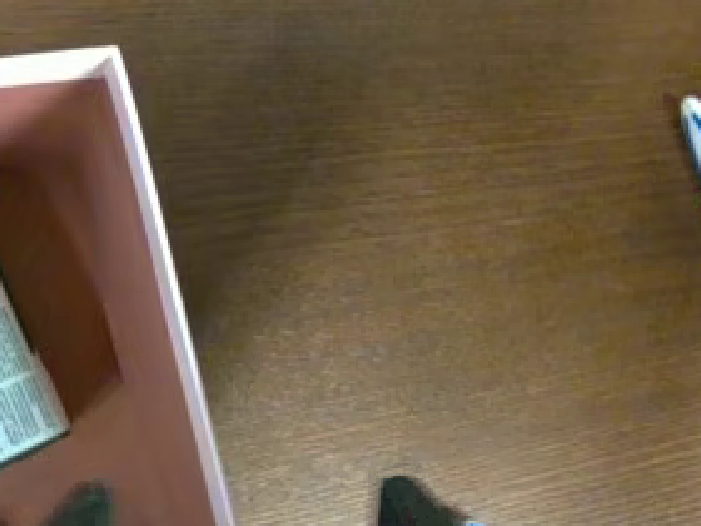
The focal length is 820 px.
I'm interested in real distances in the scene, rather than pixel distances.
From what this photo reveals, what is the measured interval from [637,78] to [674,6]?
0.051 m

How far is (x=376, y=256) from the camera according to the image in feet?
1.010

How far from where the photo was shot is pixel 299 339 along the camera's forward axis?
0.289 metres

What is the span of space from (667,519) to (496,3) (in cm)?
22.2

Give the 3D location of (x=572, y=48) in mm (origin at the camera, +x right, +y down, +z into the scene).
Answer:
(97, -95, 369)

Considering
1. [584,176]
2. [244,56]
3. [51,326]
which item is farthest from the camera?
[584,176]

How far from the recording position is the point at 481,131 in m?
0.339

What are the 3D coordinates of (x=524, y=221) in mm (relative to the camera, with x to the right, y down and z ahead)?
(69, -17, 339)

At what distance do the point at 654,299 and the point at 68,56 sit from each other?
268 millimetres

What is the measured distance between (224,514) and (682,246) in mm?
263

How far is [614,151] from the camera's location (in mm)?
366

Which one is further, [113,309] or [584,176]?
[584,176]

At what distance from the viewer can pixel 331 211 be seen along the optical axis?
0.304m

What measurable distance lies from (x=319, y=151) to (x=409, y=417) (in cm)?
10.3

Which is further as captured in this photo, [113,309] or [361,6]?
[361,6]

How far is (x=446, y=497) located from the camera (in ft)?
0.988

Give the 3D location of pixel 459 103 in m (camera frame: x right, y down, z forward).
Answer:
(0.043, -0.065, 0.338)

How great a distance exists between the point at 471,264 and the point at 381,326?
47 mm

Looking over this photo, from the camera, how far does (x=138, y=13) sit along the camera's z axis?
287mm

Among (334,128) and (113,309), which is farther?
(334,128)

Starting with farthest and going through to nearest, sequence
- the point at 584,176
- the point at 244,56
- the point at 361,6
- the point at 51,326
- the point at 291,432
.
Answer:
the point at 584,176, the point at 361,6, the point at 244,56, the point at 291,432, the point at 51,326

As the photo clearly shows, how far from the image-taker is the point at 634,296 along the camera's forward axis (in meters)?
0.354

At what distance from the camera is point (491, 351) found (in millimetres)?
320
